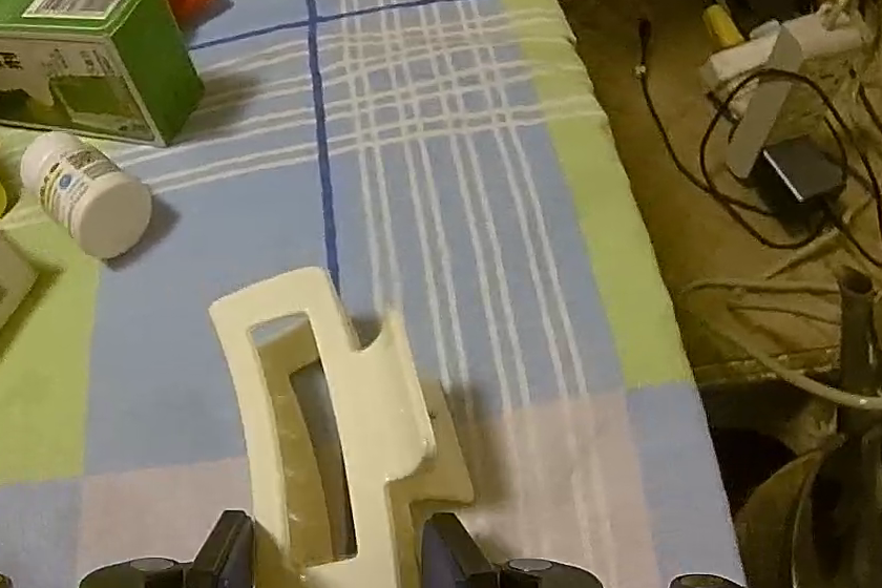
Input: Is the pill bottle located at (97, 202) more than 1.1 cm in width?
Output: yes
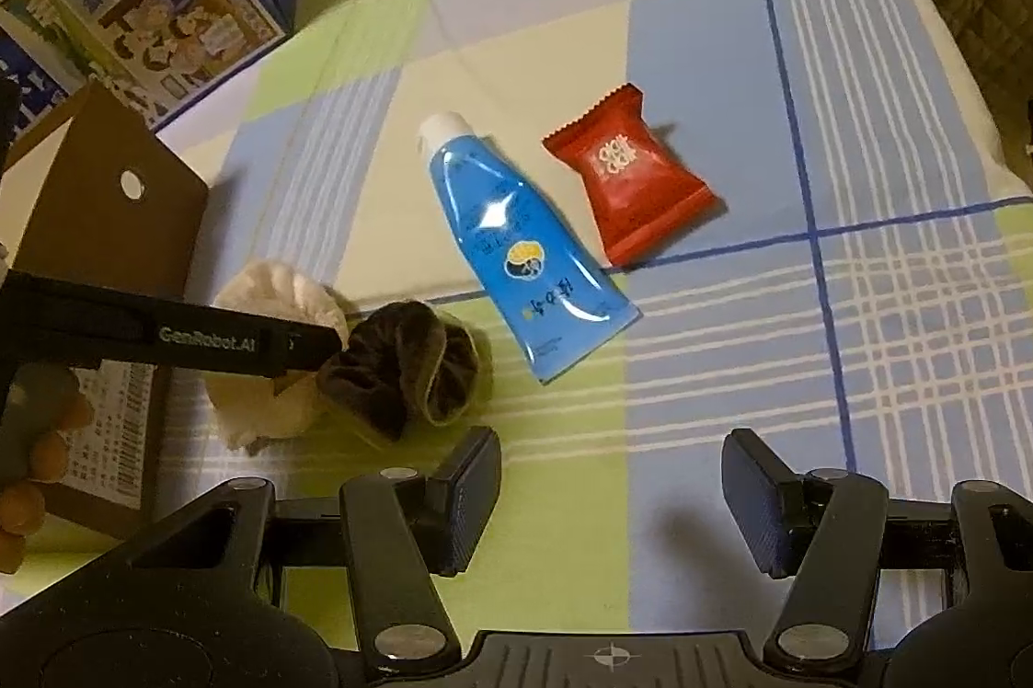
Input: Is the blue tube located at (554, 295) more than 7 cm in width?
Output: no
